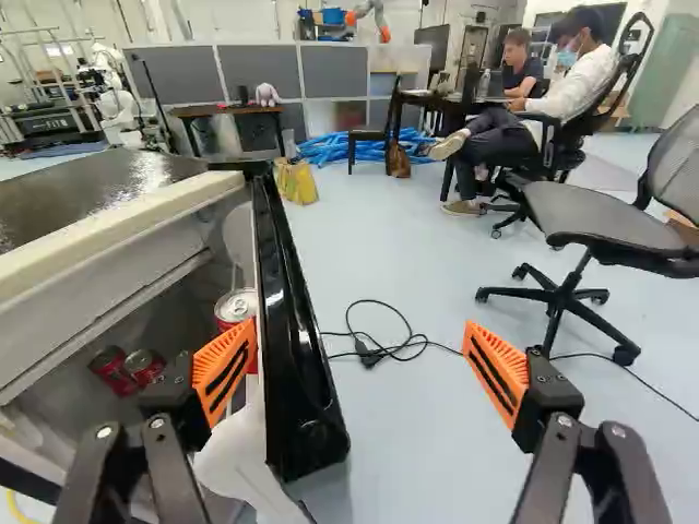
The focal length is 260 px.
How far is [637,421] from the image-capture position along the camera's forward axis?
88.0 centimetres

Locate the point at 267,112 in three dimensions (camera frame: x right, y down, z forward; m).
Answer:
(-1.007, -1.720, 2.743)

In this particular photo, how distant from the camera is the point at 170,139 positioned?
262.5cm

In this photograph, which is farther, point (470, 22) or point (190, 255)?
point (470, 22)

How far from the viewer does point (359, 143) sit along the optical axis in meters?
3.31

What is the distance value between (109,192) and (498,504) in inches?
44.02

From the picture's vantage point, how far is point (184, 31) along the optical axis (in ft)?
9.47

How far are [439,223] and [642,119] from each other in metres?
5.83

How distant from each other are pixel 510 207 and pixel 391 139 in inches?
60.48

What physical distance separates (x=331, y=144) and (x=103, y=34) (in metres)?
5.21

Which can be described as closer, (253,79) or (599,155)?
(253,79)

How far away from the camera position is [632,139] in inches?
192.23

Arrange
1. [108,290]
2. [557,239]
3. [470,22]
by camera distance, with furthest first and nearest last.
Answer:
[470,22] > [557,239] > [108,290]

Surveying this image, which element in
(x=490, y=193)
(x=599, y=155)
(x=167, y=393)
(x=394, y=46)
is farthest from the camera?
(x=599, y=155)

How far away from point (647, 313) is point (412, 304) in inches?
46.78

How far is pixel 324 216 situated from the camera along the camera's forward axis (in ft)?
7.00

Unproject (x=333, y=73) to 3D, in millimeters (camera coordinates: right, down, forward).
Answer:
(-341, -2457, 3144)

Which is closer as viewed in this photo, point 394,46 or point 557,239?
point 557,239

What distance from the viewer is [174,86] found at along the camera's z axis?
8.402 feet

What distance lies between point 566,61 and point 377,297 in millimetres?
1696

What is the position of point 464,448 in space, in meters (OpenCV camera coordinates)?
(0.329, 0.556, 0.825)

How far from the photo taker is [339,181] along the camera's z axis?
2.80 m

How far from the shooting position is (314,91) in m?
3.15
